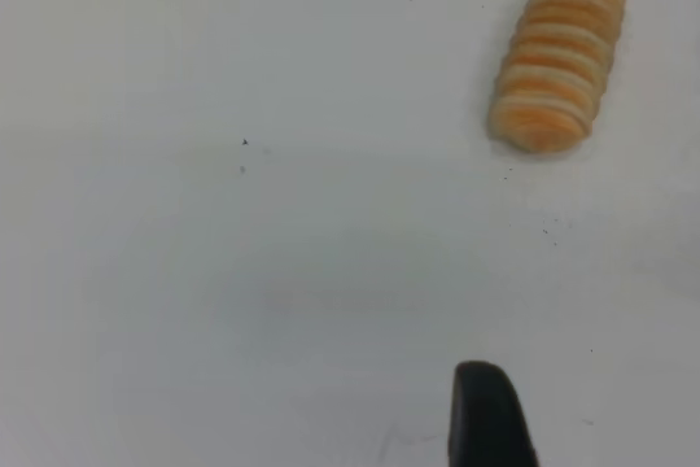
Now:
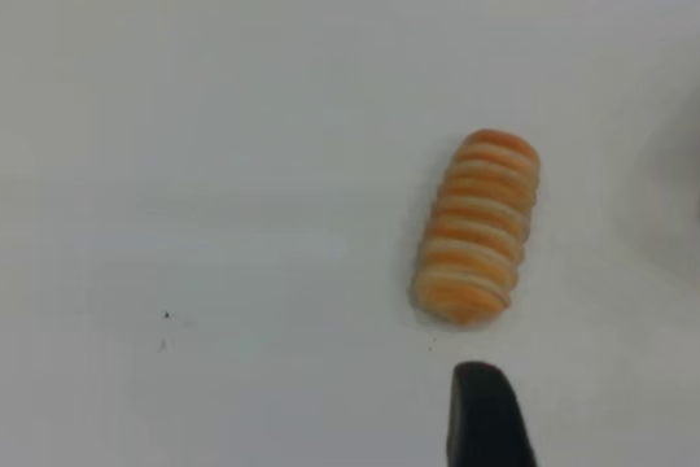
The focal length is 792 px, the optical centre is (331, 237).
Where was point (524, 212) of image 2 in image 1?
[609, 41]
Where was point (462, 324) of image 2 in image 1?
[539, 154]
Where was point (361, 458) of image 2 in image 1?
[434, 275]
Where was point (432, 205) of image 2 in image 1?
[511, 40]
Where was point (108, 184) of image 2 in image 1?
[185, 18]
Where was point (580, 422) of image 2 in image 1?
[658, 247]
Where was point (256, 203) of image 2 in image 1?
[331, 37]
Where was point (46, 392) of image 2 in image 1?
[131, 207]
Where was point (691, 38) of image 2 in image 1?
out of view
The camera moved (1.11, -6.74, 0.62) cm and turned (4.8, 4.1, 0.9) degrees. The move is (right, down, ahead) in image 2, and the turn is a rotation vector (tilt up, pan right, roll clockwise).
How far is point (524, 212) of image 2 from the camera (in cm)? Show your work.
Same point in image 1: (609, 41)
Lens distortion: small
Corrected for the turn = (609, 41) rotated by (-4.8, -4.1, -0.9) degrees = (540, 110)
Parallax in y = 110 - 212 = -102 px
Pixels from centre = 110 - 237 = -127 px
Depth = (focal length * move down - pixels from centre * move ahead) / parallax = (792 * (-6.74) - (-127) * 0.62) / (-102) = (-5338.08 - (-78.74)) / (-102) = -5259.34 / (-102) = 51.6 cm
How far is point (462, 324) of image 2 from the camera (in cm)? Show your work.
Same point in image 1: (539, 154)
Lens distortion: small
Corrected for the turn = (539, 154) rotated by (-4.8, -4.1, -0.9) degrees = (478, 219)
Parallax in y = 219 - 324 = -105 px
Pixels from centre = 219 - 237 = -18 px
Depth = (focal length * move down - pixels from centre * move ahead) / parallax = (792 * (-6.74) - (-18) * 0.62) / (-105) = (-5338.08 - (-11.16)) / (-105) = -5326.92 / (-105) = 50.7 cm
